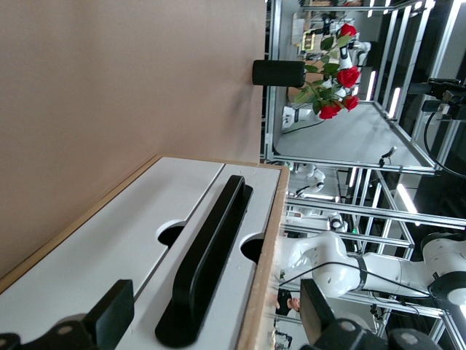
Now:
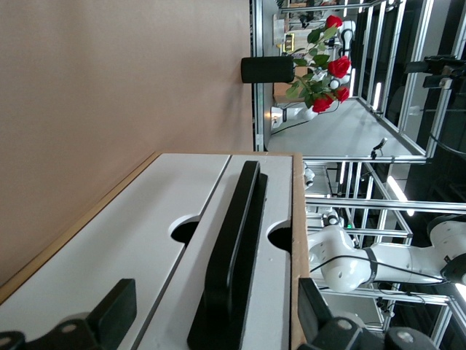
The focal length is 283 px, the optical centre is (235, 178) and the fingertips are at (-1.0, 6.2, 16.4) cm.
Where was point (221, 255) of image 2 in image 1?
[190, 262]
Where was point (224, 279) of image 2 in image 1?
[189, 283]
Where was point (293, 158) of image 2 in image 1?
[281, 172]
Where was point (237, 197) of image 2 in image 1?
[216, 209]
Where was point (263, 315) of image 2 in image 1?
[221, 315]
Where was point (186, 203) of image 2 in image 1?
[176, 208]
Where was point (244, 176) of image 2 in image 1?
[227, 190]
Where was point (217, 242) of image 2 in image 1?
[190, 249]
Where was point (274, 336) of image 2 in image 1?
[226, 333]
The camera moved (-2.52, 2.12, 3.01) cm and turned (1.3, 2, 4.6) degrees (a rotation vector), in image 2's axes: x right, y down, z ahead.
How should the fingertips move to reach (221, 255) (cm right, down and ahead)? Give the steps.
In image 1: (190, 262)
Lens distortion: small
With the camera's turn undone = (190, 262) rotated by (-1.3, -2, -4.6) degrees = (187, 273)
Parallax in x = 187 - 221 = -34 px
Pixels from centre = 187 - 235 = -48 px
Depth = (focal length × move right - pixels from centre × move ahead) / parallax = (283 × (-2.52) - (-48) × 3.01) / (-34) = (-713.16 - (-144.48)) / (-34) = -568.68 / (-34) = 16.7 cm
Right of the camera = (x - centre x) × depth / focal length = (221 - 235) × 16.7 / 283 = -0.8 cm
Down from the camera = (y - centre y) × depth / focal length = (255 - 178) × 16.7 / 283 = 4.5 cm
From the fingertips = (right, down, depth) - fingertips = (-0.8, 4.5, 16.7) - (-1.0, 6.2, 16.4) = (0.2, -1.7, 0.3) cm
Would closing now pinch that exact spot? maybe
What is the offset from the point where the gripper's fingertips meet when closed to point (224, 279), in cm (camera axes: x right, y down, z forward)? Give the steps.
In image 1: (189, 283)
Lens distortion: small
With the camera's turn undone = (189, 283) rotated by (-1.3, -2, -4.6) degrees = (187, 295)
Parallax in x = 187 - 224 = -37 px
Pixels from centre = 187 - 235 = -48 px
Depth = (focal length × move right - pixels from centre × move ahead) / parallax = (283 × (-2.52) - (-48) × 3.01) / (-37) = (-713.16 - (-144.48)) / (-37) = -568.68 / (-37) = 15.4 cm
Right of the camera = (x - centre x) × depth / focal length = (224 - 235) × 15.4 / 283 = -0.6 cm
Down from the camera = (y - centre y) × depth / focal length = (279 - 178) × 15.4 / 283 = 5.5 cm
From the fingertips = (right, down, depth) - fingertips = (-0.6, 5.5, 15.4) - (-1.0, 6.2, 16.4) = (0.4, -0.7, -1.0) cm
Would closing now pinch that exact spot? yes
